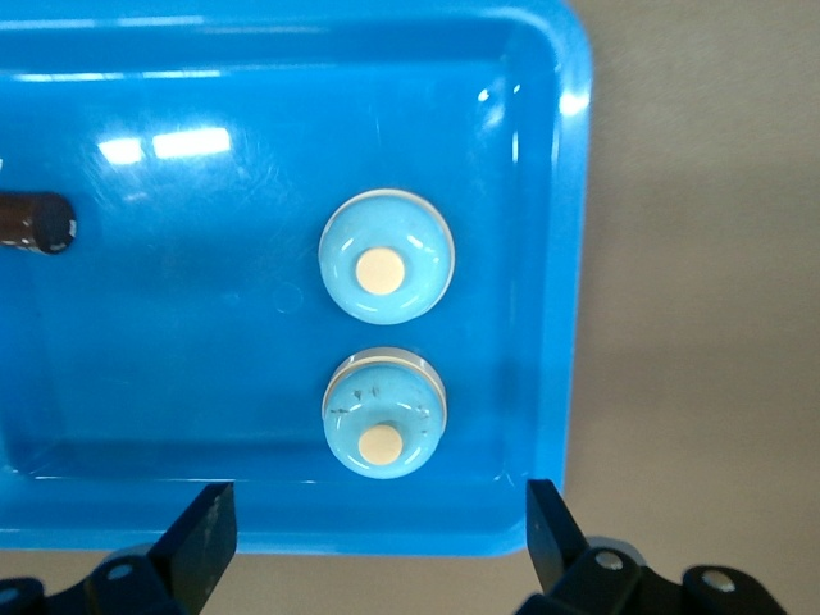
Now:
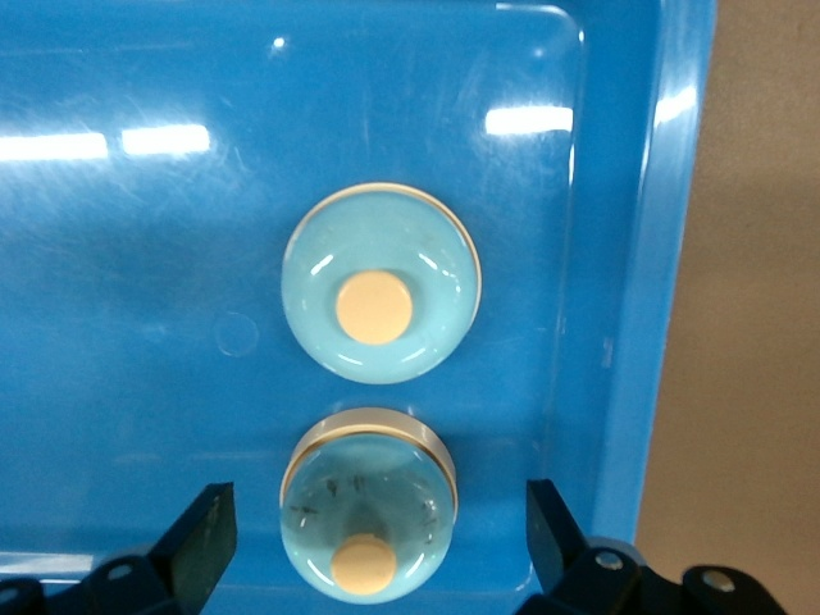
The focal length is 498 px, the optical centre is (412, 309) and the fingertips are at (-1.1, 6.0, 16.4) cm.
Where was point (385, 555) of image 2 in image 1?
[394, 437]
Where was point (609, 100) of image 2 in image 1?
[533, 123]
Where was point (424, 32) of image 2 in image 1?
[409, 83]
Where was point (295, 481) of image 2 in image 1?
[333, 393]
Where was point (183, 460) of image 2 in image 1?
[256, 388]
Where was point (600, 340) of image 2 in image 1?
[534, 292]
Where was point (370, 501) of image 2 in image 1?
[384, 403]
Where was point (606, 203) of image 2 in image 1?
[535, 194]
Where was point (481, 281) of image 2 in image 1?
[454, 253]
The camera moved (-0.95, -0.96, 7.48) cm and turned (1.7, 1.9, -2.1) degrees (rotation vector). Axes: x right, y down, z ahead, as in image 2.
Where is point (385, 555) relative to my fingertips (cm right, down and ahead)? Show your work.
In image 1: (394, 437)
Lens distortion: small
Without the rotation = (394, 437) rotated by (-1.7, -1.9, 2.1) degrees = (372, 452)
Disparity in y = 452 − 555 = -103 px
Pixels from centre = 452 − 309 = 143 px
Depth = (focal length × move down − pixels from centre × move ahead) / disparity = (498 × (-0.96) − 143 × 7.48) / (-103) = (-478.08 − 1069.64) / (-103) = -1547.72 / (-103) = 15.0 cm
Right of the camera = (x − centre x) × depth / focal length = (385 − 412) × 15.0 / 498 = -0.8 cm
Down from the camera = (y − centre y) × depth / focal length = (555 − 309) × 15.0 / 498 = 7.4 cm
Offset = (right, down, depth) − fingertips = (-0.8, 7.4, 15.0) − (-1.1, 6.0, 16.4) = (0.3, 1.4, -1.4) cm
Is that point where the fingertips would close? maybe
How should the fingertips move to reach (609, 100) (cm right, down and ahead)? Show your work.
In image 1: (533, 123)
Lens distortion: small
Without the rotation = (533, 123) rotated by (-1.7, -1.9, 2.1) degrees = (521, 145)
Disparity in x = 521 − 609 = -88 px
Pixels from centre = 521 − 412 = 109 px
Depth = (focal length × move right − pixels from centre × move ahead) / disparity = (498 × (-0.95) − 109 × 7.48) / (-88) = (-473.1 − 815.32) / (-88) = -1288.42 / (-88) = 14.6 cm
Right of the camera = (x − centre x) × depth / focal length = (609 − 412) × 14.6 / 498 = 5.8 cm
Down from the camera = (y − centre y) × depth / focal length = (100 − 309) × 14.6 / 498 = -6.1 cm
Offset = (right, down, depth) − fingertips = (5.8, -6.1, 14.6) − (-1.1, 6.0, 16.4) = (6.9, -12.1, -1.8) cm
Is that point where the fingertips would close? no
